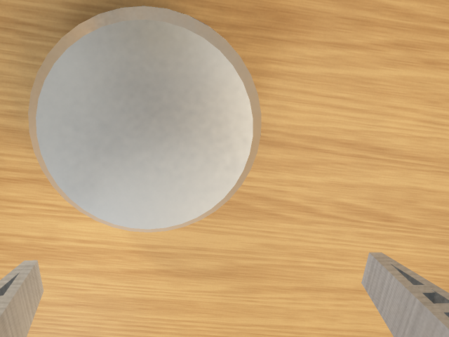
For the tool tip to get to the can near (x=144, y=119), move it 1.9 cm to the left, 3.9 cm up and 3.4 cm forward.
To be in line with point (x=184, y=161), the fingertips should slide 0.5 cm to the left.
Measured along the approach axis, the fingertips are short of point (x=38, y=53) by 6.9 cm.
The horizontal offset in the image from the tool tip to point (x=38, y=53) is 6.5 cm to the left.
